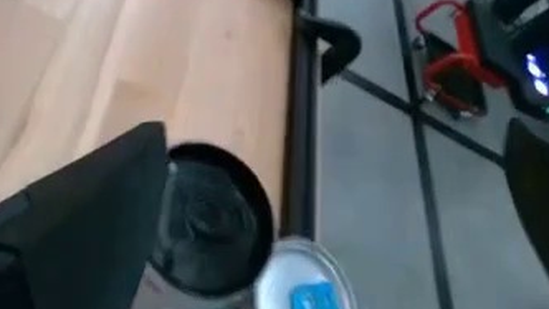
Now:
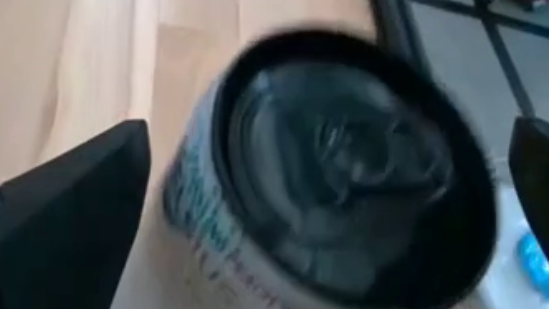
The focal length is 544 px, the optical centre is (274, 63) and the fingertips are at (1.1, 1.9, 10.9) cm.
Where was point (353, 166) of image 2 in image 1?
[199, 222]
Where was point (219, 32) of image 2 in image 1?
[162, 94]
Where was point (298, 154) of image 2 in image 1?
[176, 211]
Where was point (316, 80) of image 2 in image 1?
[200, 176]
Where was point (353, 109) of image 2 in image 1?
[212, 196]
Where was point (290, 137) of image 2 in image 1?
[174, 202]
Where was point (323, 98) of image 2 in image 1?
[200, 185]
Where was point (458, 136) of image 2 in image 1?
[263, 226]
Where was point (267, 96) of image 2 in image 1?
[173, 177]
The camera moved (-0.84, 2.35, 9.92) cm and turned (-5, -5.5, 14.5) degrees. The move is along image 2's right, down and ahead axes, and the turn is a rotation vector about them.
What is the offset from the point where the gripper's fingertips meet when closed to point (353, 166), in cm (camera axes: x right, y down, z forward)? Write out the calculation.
Match in image 1: (199, 222)
Lens distortion: small
Corrected for the turn = (199, 222) rotated by (5, 5.5, -14.5) degrees = (287, 178)
Disparity in x = 287 − 353 = -66 px
Pixels from centre = 287 − 274 = 13 px
Depth = (focal length × move right − pixels from centre × move ahead) ÷ disparity = (544 × (-0.84) − 13 × 9.92) ÷ (-66) = (-456.96 − 128.96) ÷ (-66) = -585.92 ÷ (-66) = 8.9 cm
Right of the camera = (x − centre x) × depth ÷ focal length = (353 − 274) × 8.9 ÷ 544 = 1.3 cm
Down from the camera = (y − centre y) × depth ÷ focal length = (166 − 63) × 8.9 ÷ 544 = 1.7 cm
From the fingertips = (right, down, depth) − fingertips = (1.3, 1.7, 8.9) − (1.1, 1.9, 10.9) = (0.2, -0.2, -2.0) cm
Between the fingers? yes
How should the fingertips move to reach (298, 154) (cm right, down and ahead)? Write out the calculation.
Match in image 1: (176, 211)
Lens distortion: small
Corrected for the turn = (176, 211) rotated by (5, 5.5, -14.5) degrees = (263, 173)
Disparity in x = 263 − 298 = -35 px
Pixels from centre = 263 − 274 = -11 px
Depth = (focal length × move right − pixels from centre × move ahead) ÷ disparity = (544 × (-0.84) − (-11) × 9.92) ÷ (-35) = (-456.96 − (-109.12)) ÷ (-35) = -347.84 ÷ (-35) = 9.9 cm
Right of the camera = (x − centre x) × depth ÷ focal length = (298 − 274) × 9.9 ÷ 544 = 0.4 cm
Down from the camera = (y − centre y) × depth ÷ focal length = (154 − 63) × 9.9 ÷ 544 = 1.7 cm
From the fingertips = (right, down, depth) − fingertips = (0.4, 1.7, 9.9) − (1.1, 1.9, 10.9) = (-0.7, -0.2, -1.0) cm
Between the fingers? yes
